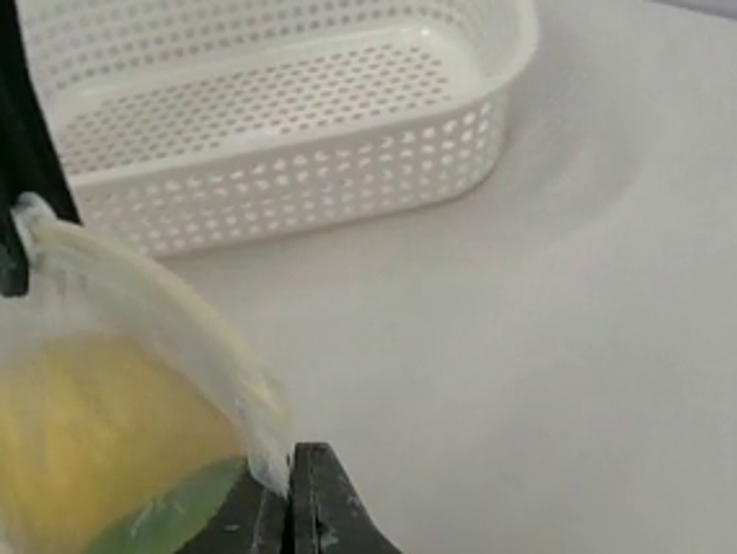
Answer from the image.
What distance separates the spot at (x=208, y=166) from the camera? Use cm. Approx. 52.8cm
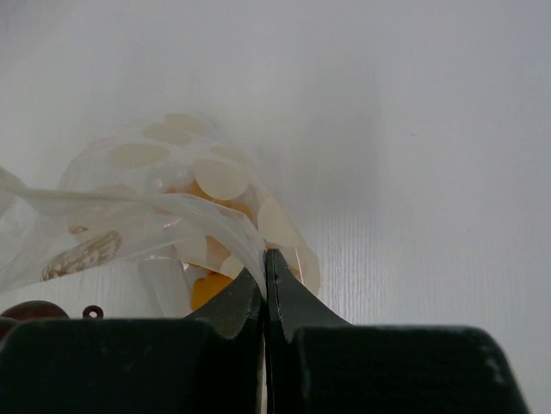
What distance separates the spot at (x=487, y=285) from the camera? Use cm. Approx. 28.7cm
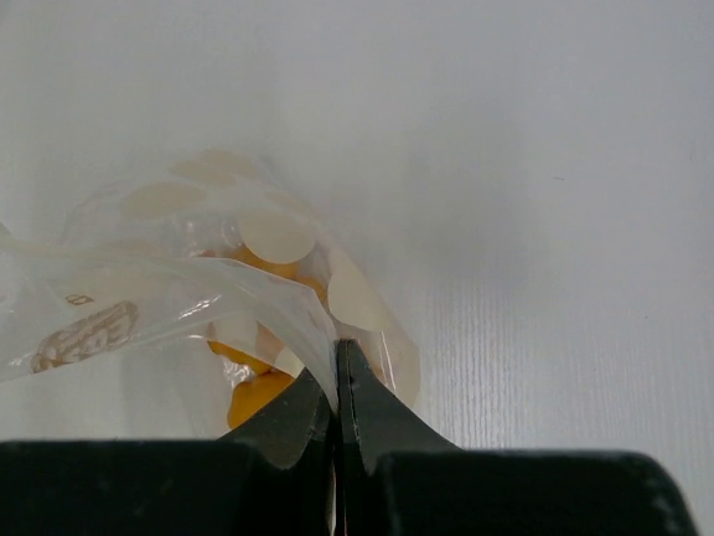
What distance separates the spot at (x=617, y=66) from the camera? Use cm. Approx. 29.8cm
